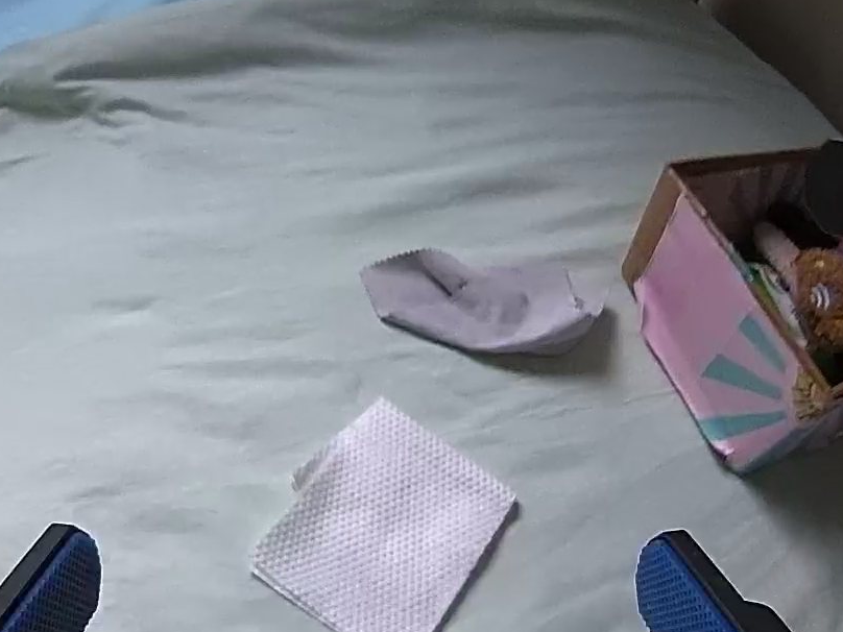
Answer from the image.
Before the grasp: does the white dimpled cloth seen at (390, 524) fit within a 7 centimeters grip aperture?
No
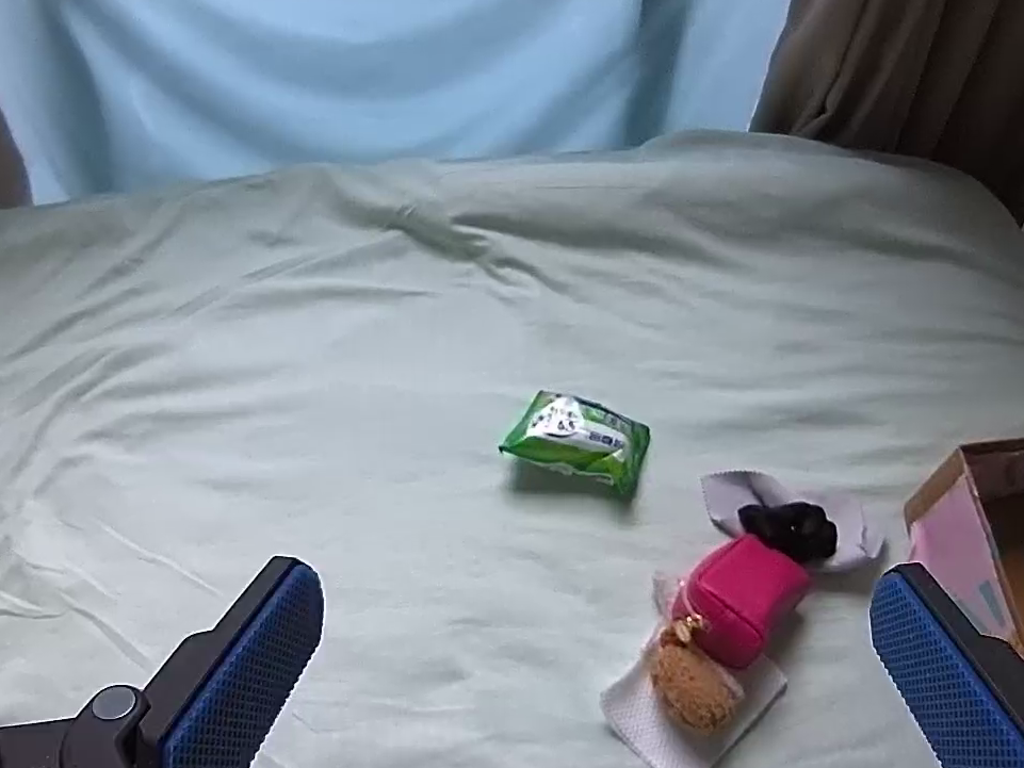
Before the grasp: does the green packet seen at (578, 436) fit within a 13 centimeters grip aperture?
Yes
